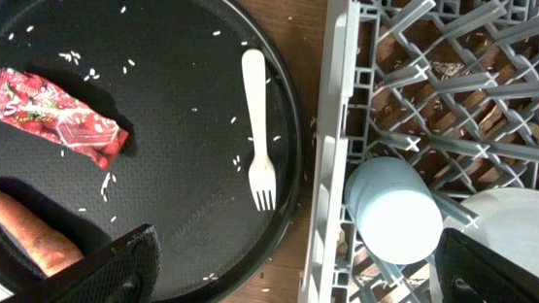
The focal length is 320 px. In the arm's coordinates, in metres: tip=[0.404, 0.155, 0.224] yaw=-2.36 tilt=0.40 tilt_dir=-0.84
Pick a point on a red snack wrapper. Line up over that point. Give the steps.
Red snack wrapper: pixel (34, 107)
Going straight down, the gripper lands at: (290, 156)
Gap right in the picture ≈ -0.249 m
Gap up in the picture ≈ 0.049 m
Picture right, in the arm's axes = (cos(yaw), sin(yaw)) = (cos(-2.36), sin(-2.36)) = (-0.710, -0.704)
Picture up, in the arm's axes = (-sin(yaw), cos(yaw)) = (0.704, -0.710)
Move = gap right × picture right + gap up × picture up = -0.249 × (-0.710, -0.704) + 0.049 × (0.704, -0.710) = (0.211, 0.141) m
Goal = tip + move = (0.404, 0.155) + (0.211, 0.141) = (0.615, 0.296) m
Distance to move = √(0.211² + 0.141²) = 0.254 m
Lined up already (within 0.02 m)? 0.254 ≥ 0.02, so no
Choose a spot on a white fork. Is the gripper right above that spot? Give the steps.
White fork: pixel (262, 182)
Going straight down, the gripper lands at: (290, 156)
Gap right in the picture ≈ -0.028 m
Gap up in the picture ≈ -0.026 m
Picture right, in the arm's axes = (cos(yaw), sin(yaw)) = (cos(-2.36), sin(-2.36)) = (-0.710, -0.704)
Picture up, in the arm's axes = (-sin(yaw), cos(yaw)) = (0.704, -0.710)
Move = gap right × picture right + gap up × picture up = -0.028 × (-0.710, -0.704) + (-0.026) × (0.704, -0.710) = (0.002, 0.038) m
Goal = tip + move = (0.404, 0.155) + (0.002, 0.038) = (0.406, 0.193) m
Distance to move = √(0.002² + 0.038²) = 0.038 m
Lined up (within 0.02 m)? 0.038 ≥ 0.02, so no
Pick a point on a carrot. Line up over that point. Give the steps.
Carrot: pixel (55, 253)
Going straight down, the gripper lands at: (290, 156)
Gap right in the picture ≈ -0.222 m
Gap up in the picture ≈ -0.090 m
Picture right, in the arm's axes = (cos(yaw), sin(yaw)) = (cos(-2.36), sin(-2.36)) = (-0.710, -0.704)
Picture up, in the arm's axes = (-sin(yaw), cos(yaw)) = (0.704, -0.710)
Move = gap right × picture right + gap up × picture up = -0.222 × (-0.710, -0.704) + (-0.090) × (0.704, -0.710) = (0.094, 0.220) m
Goal = tip + move = (0.404, 0.155) + (0.094, 0.220) = (0.498, 0.375) m
Distance to move = √(0.094² + 0.220²) = 0.239 m
Lined up already (within 0.02 m)? 0.239 ≥ 0.02, so no
